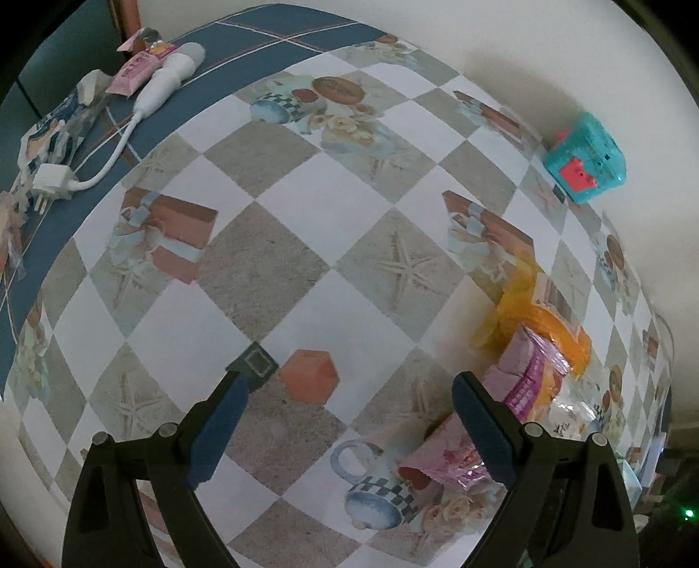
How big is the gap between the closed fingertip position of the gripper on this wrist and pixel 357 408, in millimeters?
26

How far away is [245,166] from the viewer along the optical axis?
6.20 inches

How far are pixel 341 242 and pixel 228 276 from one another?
0.228 feet

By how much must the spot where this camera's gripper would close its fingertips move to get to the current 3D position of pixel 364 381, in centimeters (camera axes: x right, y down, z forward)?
(0.9, 1.0, 1.2)

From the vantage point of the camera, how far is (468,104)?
218mm

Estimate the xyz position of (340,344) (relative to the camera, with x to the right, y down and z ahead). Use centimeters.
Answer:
(-0.4, 2.4, 14.5)

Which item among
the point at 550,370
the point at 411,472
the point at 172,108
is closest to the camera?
the point at 550,370

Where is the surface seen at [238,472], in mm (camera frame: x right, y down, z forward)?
(-62, 97, 120)

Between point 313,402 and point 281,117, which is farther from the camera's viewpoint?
point 281,117

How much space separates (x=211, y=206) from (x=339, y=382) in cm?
13.4

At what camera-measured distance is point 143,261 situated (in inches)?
5.26

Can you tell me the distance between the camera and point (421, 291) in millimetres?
159

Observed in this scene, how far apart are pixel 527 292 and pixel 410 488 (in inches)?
5.41

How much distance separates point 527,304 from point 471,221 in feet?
0.26

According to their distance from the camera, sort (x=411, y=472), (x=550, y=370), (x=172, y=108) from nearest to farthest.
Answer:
1. (x=550, y=370)
2. (x=411, y=472)
3. (x=172, y=108)

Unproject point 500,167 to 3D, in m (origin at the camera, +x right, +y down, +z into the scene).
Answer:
(0.143, -0.125, 0.200)

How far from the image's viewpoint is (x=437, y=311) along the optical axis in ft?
0.52

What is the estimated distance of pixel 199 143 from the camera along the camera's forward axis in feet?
0.51

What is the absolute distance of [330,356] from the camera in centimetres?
14.3

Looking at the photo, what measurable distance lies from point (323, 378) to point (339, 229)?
8.7 cm

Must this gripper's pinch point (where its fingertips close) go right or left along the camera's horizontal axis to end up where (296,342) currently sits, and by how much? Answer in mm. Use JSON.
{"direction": "left", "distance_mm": 27}

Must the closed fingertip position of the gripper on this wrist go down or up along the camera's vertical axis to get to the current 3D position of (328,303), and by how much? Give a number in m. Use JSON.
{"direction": "up", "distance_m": 0.033}

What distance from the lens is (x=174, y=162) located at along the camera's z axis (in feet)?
0.49

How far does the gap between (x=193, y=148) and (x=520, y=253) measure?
268 mm

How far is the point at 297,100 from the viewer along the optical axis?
178 millimetres

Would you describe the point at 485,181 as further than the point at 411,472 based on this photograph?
Yes

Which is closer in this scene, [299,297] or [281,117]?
[299,297]
